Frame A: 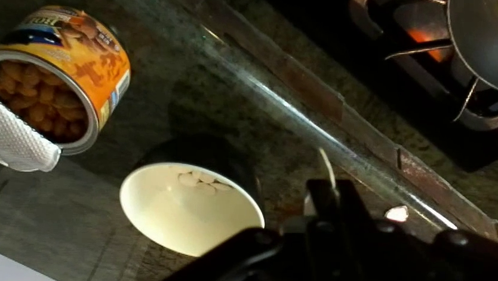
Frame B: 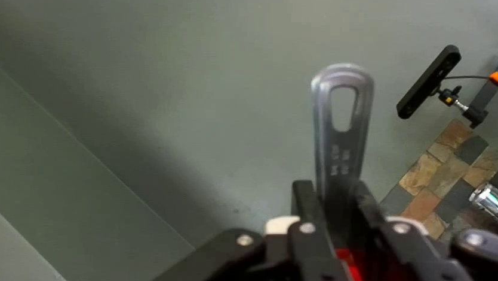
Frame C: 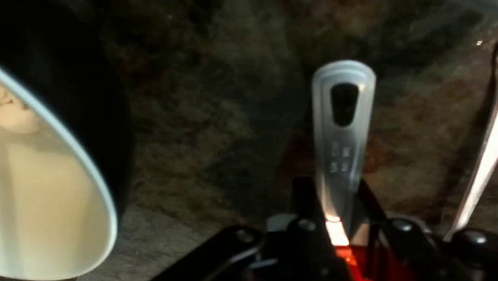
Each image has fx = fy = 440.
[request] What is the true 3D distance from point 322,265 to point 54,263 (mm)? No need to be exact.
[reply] 105mm.
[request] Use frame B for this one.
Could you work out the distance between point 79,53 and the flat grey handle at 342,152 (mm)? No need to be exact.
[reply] 1127mm.
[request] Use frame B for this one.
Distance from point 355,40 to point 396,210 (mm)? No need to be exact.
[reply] 402mm.
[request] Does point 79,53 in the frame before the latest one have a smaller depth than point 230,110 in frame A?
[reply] No.
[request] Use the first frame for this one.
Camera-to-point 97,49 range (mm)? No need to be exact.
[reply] 295mm.
